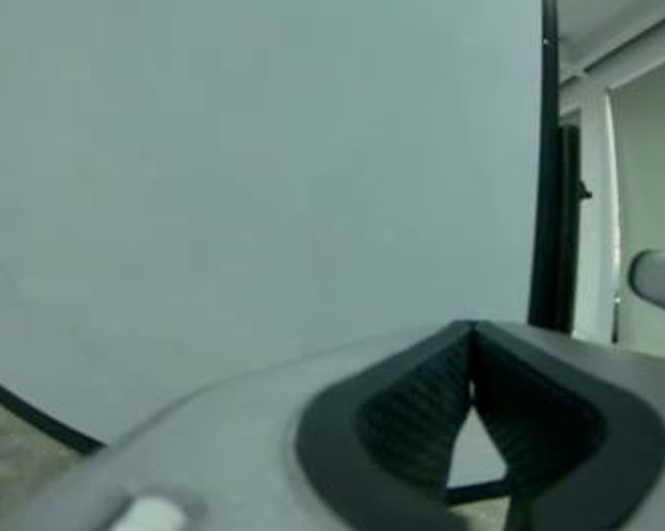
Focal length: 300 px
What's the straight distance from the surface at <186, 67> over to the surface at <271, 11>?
About 7.2 centimetres.

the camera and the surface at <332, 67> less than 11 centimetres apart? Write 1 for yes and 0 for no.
0

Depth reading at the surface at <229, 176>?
Looks like 19.7 centimetres.

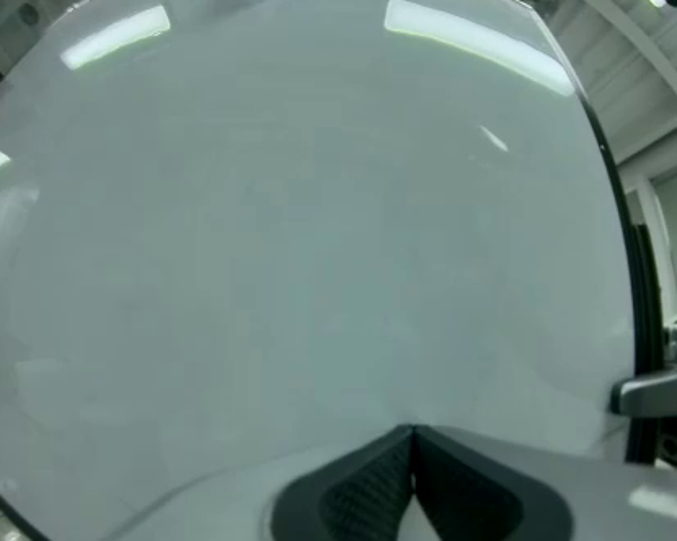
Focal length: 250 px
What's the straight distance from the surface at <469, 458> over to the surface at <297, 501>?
About 5.8 centimetres.

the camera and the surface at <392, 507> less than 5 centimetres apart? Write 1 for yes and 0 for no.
0

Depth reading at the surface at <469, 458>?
Looks like 6.1 centimetres.

